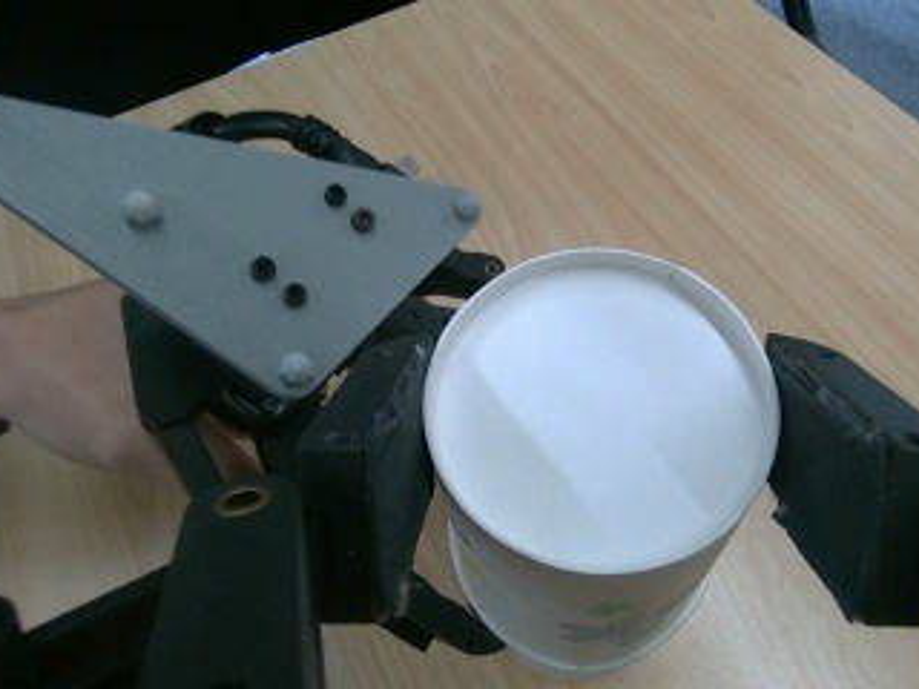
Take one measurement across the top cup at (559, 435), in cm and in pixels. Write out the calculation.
Actual size ≈ 4.7 cm
Edge pixels: (432, 361), (729, 535)
Size in pixels = √((729 − 432)² + (535 − 361)²) = 344 px
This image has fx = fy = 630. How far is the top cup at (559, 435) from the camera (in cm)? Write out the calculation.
Depth = focal length × actual size ÷ size in pixels = 630 × 4.7 ÷ 344 = 8.6 cm
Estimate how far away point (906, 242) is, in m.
0.356
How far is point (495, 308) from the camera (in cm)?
9.8
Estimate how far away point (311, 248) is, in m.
0.128
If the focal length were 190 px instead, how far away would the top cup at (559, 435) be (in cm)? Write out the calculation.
Depth = focal length × actual size ÷ size in pixels = 190 × 4.7 ÷ 344 = 2.6 cm
